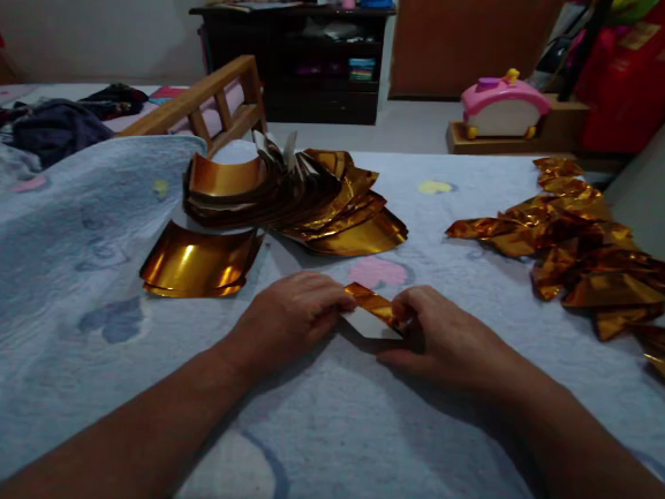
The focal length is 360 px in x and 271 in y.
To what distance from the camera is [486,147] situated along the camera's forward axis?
110.6cm

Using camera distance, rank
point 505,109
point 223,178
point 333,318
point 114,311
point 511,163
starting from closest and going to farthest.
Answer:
point 333,318 → point 114,311 → point 223,178 → point 511,163 → point 505,109

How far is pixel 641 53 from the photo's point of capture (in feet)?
2.68

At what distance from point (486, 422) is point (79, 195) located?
53.9 cm

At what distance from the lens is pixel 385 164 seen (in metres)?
0.64

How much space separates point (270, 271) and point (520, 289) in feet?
0.93

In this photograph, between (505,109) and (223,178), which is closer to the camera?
(223,178)

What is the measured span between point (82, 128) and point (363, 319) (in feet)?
1.94

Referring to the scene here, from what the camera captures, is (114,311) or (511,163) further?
(511,163)

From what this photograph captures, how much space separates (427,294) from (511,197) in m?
0.32

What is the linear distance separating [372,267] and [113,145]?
1.457 ft

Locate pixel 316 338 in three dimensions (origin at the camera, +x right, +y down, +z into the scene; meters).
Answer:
(-0.014, 0.102, 0.335)

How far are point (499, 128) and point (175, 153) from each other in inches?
38.59

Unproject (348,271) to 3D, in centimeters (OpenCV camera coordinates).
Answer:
(2.0, 3.2, 42.8)

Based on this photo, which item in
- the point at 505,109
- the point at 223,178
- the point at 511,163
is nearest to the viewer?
the point at 223,178

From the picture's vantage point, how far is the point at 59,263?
17.66 inches

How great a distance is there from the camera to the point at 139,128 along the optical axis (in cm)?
57.7

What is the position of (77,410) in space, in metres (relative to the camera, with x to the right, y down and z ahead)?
(-0.213, 0.176, 0.327)

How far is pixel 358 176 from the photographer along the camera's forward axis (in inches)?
20.34

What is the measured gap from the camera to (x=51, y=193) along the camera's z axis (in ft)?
1.36

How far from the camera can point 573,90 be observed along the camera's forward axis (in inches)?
40.02

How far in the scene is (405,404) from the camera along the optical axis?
32.2 cm

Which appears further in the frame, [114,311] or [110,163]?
[110,163]
